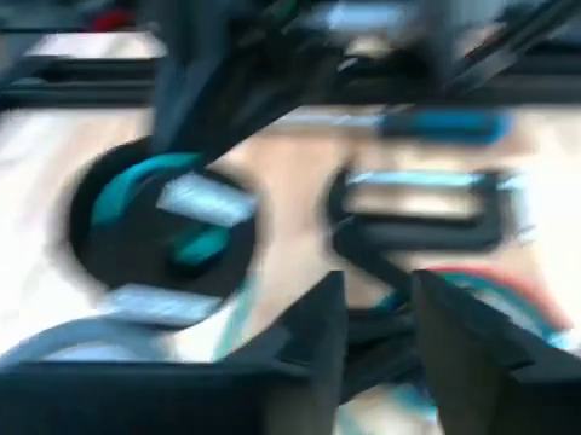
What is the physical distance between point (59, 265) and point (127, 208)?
23.3 cm

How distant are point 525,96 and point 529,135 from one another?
55 millimetres

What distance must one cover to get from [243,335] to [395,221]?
0.463ft

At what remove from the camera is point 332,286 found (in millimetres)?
90

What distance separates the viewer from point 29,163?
0.409 meters

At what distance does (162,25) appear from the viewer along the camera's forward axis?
6.47 inches

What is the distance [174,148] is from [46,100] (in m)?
0.408

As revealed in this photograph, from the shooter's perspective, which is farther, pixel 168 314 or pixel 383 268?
pixel 383 268

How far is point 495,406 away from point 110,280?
0.395ft

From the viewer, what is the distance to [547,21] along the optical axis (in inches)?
13.16

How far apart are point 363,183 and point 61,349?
0.244m

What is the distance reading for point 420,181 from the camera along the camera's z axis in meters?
0.334

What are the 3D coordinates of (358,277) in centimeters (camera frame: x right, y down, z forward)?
(5.1, 4.5, 28.9)

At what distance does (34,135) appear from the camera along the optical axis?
17.24 inches

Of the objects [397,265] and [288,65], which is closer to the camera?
[288,65]

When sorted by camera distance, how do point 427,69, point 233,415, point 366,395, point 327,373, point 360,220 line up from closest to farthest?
point 233,415 < point 327,373 < point 427,69 < point 366,395 < point 360,220

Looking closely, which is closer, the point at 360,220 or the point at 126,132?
the point at 360,220

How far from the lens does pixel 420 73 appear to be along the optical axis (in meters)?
0.145

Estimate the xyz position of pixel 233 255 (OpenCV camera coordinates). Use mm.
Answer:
(-22, 15, 153)

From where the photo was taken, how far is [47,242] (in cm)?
34.2

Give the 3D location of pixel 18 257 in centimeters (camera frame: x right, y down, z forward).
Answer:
(-21.5, 3.2, 33.4)

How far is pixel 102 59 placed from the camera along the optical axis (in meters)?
0.491

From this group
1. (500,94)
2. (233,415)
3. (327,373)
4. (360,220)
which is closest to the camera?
(233,415)
